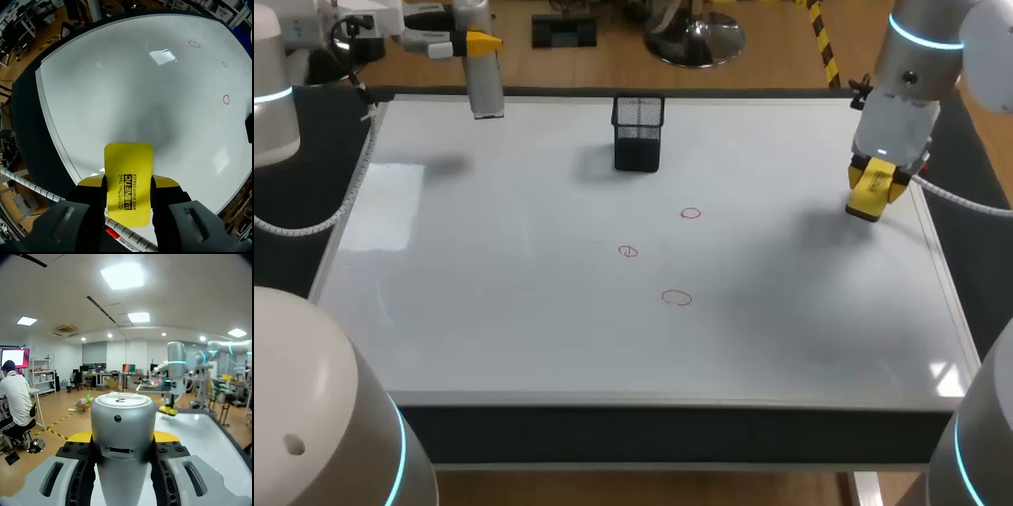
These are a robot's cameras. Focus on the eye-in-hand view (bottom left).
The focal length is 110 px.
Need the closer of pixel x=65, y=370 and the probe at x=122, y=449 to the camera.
the probe at x=122, y=449
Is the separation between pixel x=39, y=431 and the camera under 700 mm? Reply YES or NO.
NO
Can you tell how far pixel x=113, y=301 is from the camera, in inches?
83.7 in
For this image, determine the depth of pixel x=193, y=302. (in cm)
170.8 cm
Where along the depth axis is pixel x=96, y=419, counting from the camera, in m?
0.073 m
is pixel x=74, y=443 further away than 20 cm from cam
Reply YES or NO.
NO
